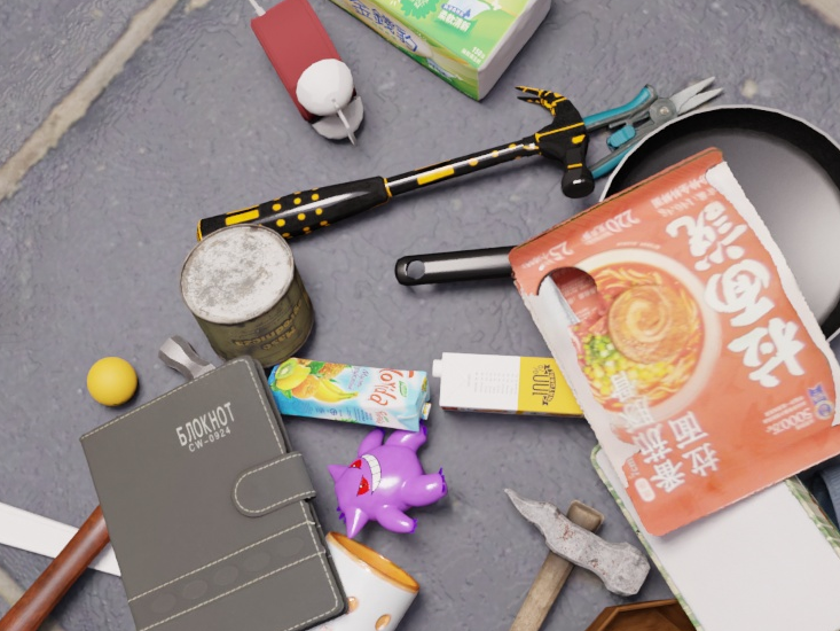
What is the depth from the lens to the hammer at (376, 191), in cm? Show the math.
Edge pixels: (198, 224), (589, 168)
Actual span across the line of sight ≈ 31.5 cm
Span in the image = √((589 - 198)² + (224 - 168)²) = 395 px
Focal length ≈ 1050 px
Depth = focal length × actual span / span in the image = 1050 × 31.5 / 395 = 83.7 cm
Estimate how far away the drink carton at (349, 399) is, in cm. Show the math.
Edge pixels: (268, 384), (428, 401)
Actual span across the line of sight ≈ 12.6 cm
Span in the image = √((428 - 268)² + (401 - 384)²) = 161 px
Depth = focal length × actual span / span in the image = 1050 × 12.6 / 161 = 82.2 cm
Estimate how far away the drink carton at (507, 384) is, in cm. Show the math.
Edge pixels: (431, 375), (567, 383)
Actual span across the line of sight ≈ 10.5 cm
Span in the image = √((567 - 431)² + (383 - 375)²) = 136 px
Depth = focal length × actual span / span in the image = 1050 × 10.5 / 136 = 81.1 cm
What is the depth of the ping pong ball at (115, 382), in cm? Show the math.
Edge pixels: (86, 381), (138, 381)
Actual span across the line of sight ≈ 4.3 cm
Span in the image = 138 - 86 = 52 px
Depth = focal length × actual span / span in the image = 1050 × 4.3 / 52 = 86.8 cm
